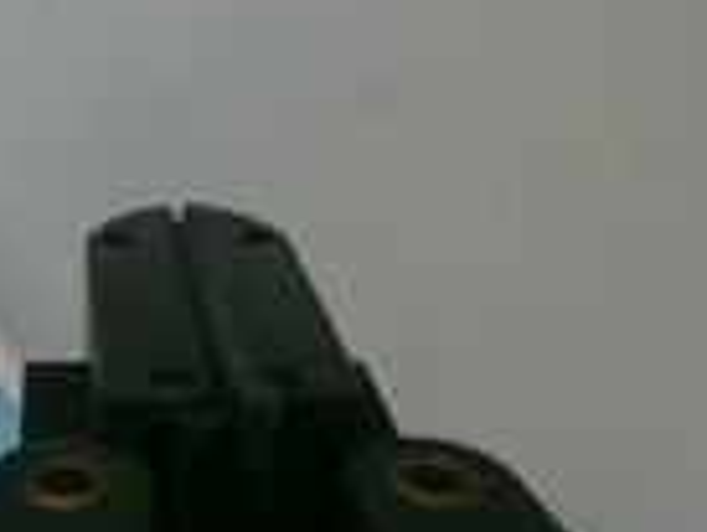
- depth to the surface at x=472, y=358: 21 centimeters
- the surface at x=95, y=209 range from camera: 21 centimeters
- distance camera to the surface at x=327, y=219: 22 centimeters
